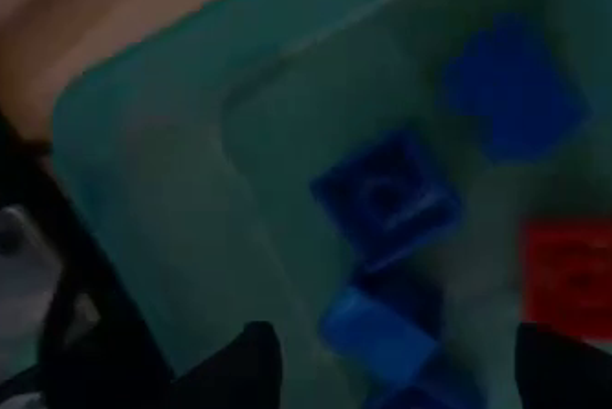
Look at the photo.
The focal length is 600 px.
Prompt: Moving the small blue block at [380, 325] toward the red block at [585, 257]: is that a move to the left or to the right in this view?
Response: Right

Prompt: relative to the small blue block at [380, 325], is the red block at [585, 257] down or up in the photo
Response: Up

